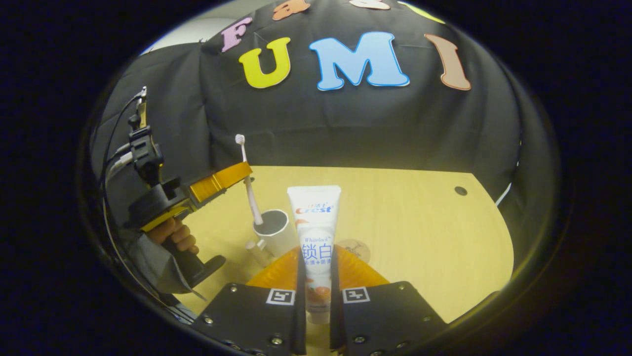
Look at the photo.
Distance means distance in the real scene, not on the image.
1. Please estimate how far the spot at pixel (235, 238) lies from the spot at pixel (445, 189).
26.4 inches
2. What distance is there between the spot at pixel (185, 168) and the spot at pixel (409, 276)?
46.7 inches
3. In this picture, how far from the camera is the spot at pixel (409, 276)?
8.3 inches
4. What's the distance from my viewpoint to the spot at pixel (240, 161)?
35.3 inches
